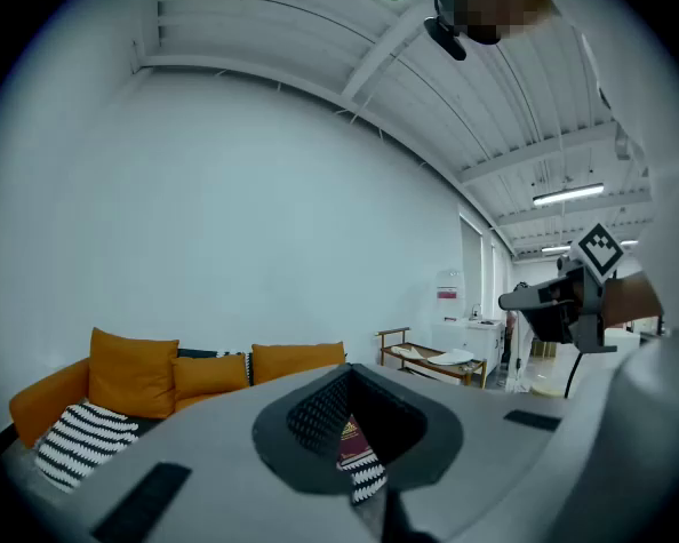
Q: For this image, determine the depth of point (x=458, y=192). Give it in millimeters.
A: 2553 millimeters
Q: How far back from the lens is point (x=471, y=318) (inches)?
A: 87.0 inches
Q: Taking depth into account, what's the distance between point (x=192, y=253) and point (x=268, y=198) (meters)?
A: 0.583 meters
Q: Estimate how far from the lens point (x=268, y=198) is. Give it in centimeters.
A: 108.3 centimeters
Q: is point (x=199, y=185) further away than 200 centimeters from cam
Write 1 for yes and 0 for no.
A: 0
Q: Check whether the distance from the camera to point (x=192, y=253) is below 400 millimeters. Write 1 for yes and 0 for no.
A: 0
